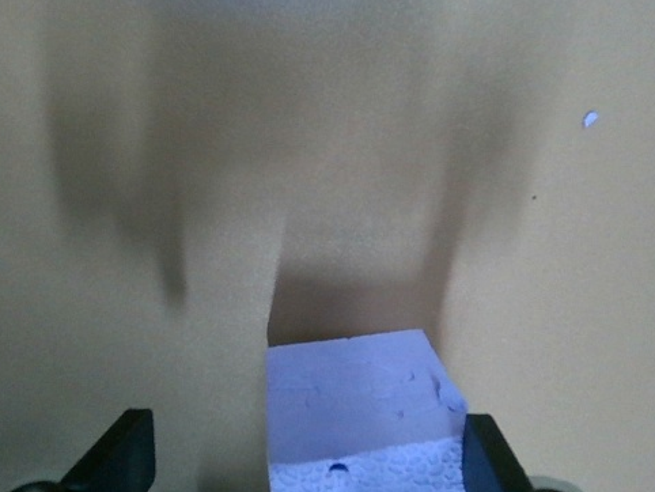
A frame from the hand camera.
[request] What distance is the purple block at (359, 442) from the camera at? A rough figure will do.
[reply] 143 mm
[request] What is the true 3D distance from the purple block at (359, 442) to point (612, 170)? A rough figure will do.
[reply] 123 mm
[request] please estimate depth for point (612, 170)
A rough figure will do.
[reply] 176 mm
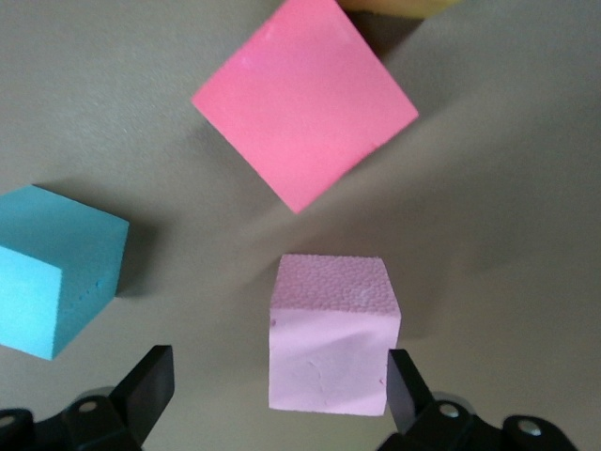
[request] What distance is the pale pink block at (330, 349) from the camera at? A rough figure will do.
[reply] 172 mm
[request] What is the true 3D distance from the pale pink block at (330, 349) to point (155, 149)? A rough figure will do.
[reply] 140 mm
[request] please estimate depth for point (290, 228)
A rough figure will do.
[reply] 213 mm
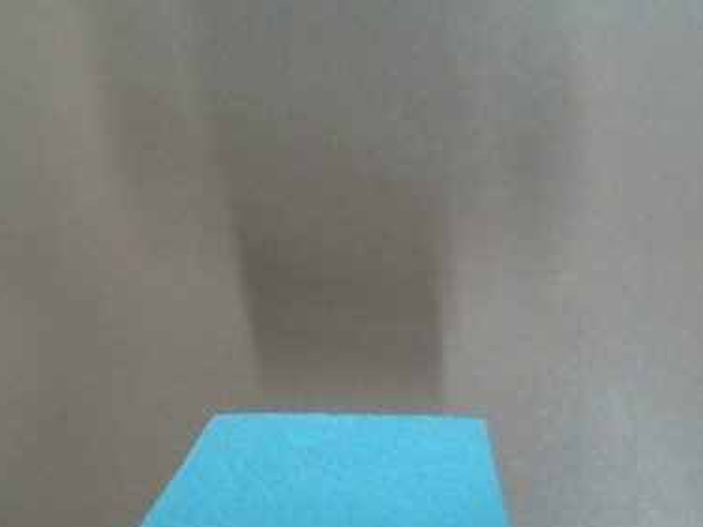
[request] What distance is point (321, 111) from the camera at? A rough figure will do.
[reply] 232 mm
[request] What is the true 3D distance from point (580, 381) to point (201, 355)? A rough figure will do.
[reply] 127 mm
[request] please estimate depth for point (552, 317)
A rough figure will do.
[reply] 225 mm
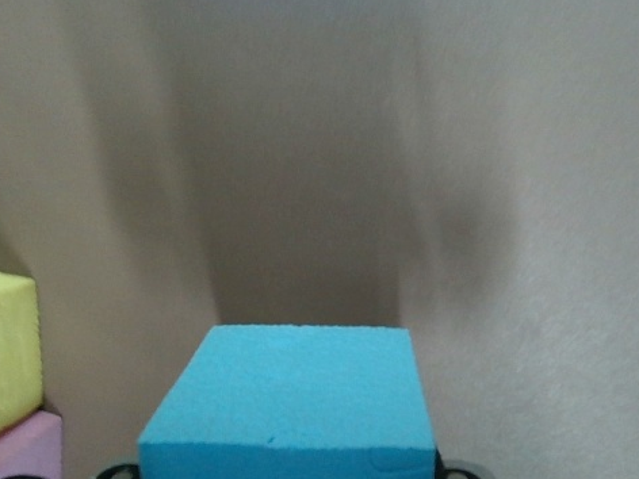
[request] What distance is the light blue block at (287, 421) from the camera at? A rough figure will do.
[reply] 108 mm
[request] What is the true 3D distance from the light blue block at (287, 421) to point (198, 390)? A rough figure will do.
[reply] 25 mm
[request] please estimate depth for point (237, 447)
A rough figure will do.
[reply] 101 mm
